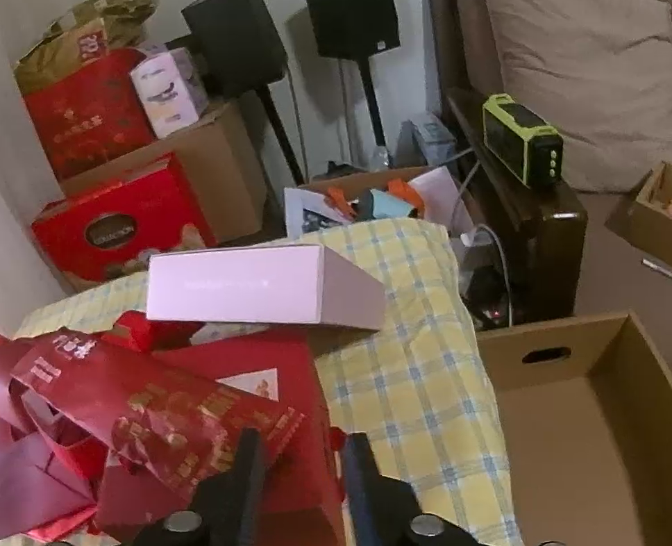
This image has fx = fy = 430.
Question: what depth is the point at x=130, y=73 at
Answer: The distance from the camera to the point at x=130, y=73 is 700 mm.

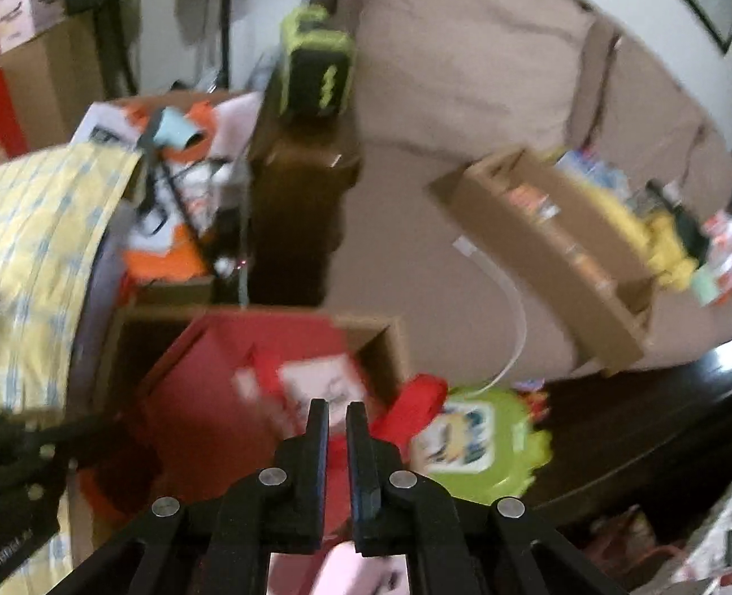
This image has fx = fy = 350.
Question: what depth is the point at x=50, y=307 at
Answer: The distance from the camera to the point at x=50, y=307 is 146 mm.

